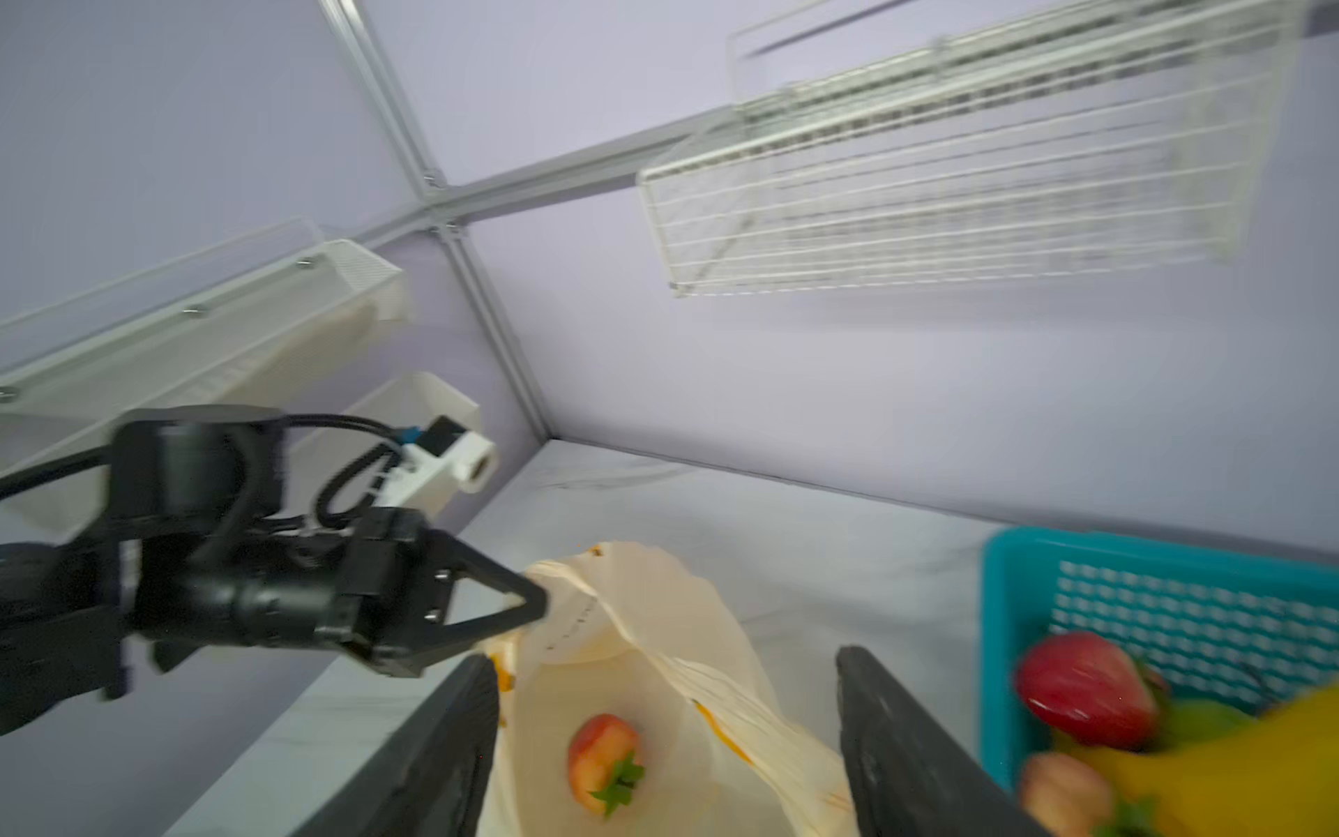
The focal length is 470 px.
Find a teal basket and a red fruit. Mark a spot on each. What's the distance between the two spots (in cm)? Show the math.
Teal basket: pixel (1211, 614), depth ≈ 29.7 cm
Red fruit: pixel (1081, 687), depth ≈ 28.2 cm
Difference in the image plane ≈ 10.2 cm
Depth difference = 29.7 - 28.2 = 1.5 cm
Total distance = √(difference in the image plane² + depth difference²) = √(10.2² + 1.5²) = 10.3 cm
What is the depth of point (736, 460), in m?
0.65
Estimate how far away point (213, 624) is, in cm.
23.7
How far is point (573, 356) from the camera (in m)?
0.72
